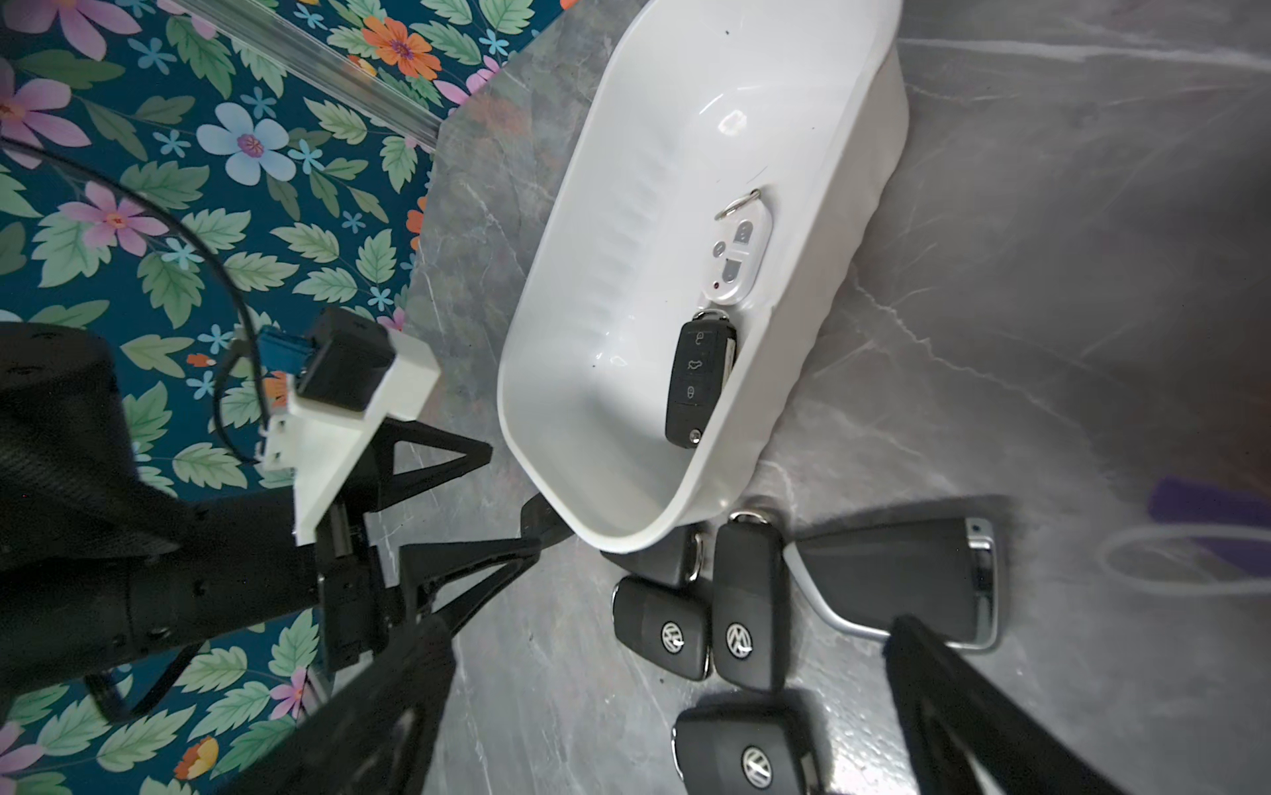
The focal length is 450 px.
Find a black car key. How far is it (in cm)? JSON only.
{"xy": [659, 619], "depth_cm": 21.8}
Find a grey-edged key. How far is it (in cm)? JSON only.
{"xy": [668, 564], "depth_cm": 22.2}
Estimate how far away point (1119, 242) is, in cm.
14.5
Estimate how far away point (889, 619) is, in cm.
15.9
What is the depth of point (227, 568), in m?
0.177
